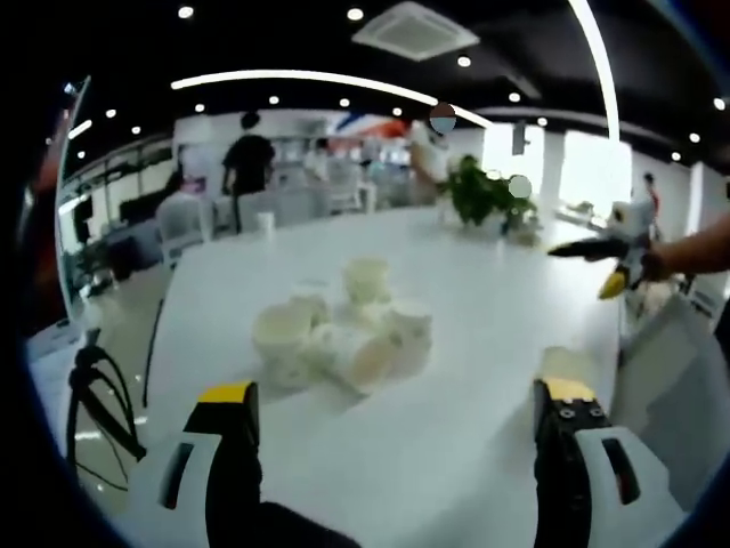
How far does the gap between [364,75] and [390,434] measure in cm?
469.4

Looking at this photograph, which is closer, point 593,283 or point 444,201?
point 593,283

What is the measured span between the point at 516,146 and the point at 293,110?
14.109 feet

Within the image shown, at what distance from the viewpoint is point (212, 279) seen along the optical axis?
501mm

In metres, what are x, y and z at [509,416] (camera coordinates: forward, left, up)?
(0.219, -0.137, -0.153)

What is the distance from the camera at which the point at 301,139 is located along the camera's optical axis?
4.147m

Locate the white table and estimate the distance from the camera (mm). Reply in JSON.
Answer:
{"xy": [456, 457], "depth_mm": 182}

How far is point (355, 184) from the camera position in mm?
2925

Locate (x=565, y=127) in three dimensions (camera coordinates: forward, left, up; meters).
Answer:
(3.267, -3.688, 3.195)

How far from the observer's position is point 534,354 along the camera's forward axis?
30.9 cm

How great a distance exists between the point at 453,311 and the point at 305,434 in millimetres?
313

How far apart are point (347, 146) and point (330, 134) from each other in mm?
490

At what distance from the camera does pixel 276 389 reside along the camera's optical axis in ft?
0.813

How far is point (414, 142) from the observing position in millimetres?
1493

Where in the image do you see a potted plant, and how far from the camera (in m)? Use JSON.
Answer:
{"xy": [485, 200], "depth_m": 0.776}

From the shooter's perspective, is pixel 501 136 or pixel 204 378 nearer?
pixel 204 378

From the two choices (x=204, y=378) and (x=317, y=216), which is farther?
(x=317, y=216)

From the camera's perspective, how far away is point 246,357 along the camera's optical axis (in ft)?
0.945

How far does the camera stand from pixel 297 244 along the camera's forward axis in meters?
0.741
